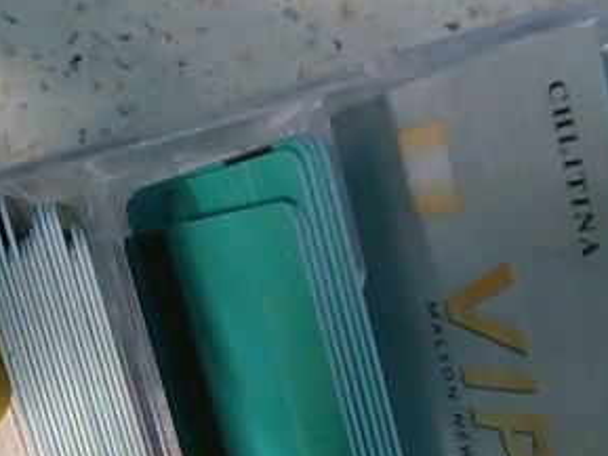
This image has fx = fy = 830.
what is distance of the point at x=64, y=263 to the camera
Report lengths in centimetres. Digits only. -> 10.5
What's the as-the-crow-flies distance from the point at x=209, y=49 to the point at x=318, y=417 in centimetres? Digits only. -> 8.7
Tell me how far into the scene the point at x=318, y=417 sits, measured from the camera. Report lengths in centimetres. Digits only. -> 9.2
Guess how far the point at x=451, y=272 is from the lens. Report lengths in centimetres. Digits only. -> 9.0
please estimate depth for the point at x=266, y=223
Report lengths in centimetres. Digits only. -> 9.2
